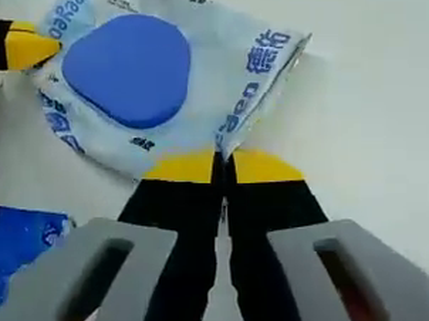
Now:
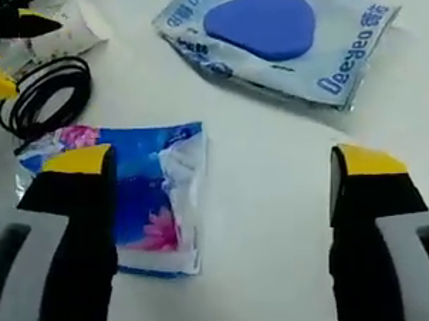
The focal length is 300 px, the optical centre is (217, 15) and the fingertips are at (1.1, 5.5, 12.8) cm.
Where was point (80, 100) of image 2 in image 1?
out of view
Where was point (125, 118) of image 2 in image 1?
[14, 194]
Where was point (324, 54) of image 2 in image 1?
[198, 118]
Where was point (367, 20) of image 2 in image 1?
[256, 62]
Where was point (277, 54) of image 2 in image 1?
[139, 120]
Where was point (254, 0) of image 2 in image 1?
[118, 30]
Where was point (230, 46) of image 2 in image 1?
[86, 106]
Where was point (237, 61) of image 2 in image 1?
[90, 134]
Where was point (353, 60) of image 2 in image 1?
[227, 132]
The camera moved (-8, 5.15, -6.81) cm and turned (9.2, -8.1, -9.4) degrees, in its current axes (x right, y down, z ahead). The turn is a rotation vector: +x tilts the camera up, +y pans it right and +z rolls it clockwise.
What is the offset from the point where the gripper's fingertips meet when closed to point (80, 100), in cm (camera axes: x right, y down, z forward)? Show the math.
Same point in image 1: out of view, so can't triangulate
Depth by eye ~ 25.0 cm
Right of the camera ~ -12.7 cm
Down from the camera ~ 7.9 cm
Offset = (right, down, depth) - fingertips = (-12.7, 7.9, 25.0) - (1.1, 5.5, 12.8) = (-13.8, 2.4, 12.2) cm
Between the fingers? no
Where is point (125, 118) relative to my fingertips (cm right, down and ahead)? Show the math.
Same point in image 1: (14, 194)
Lens distortion: too large to triangulate
Depth by eye ~ 22.8 cm
Right of the camera ~ -7.5 cm
Down from the camera ~ 8.5 cm
Offset = (right, down, depth) - fingertips = (-7.5, 8.5, 22.8) - (1.1, 5.5, 12.8) = (-8.6, 3.0, 10.0) cm
Between the fingers? no
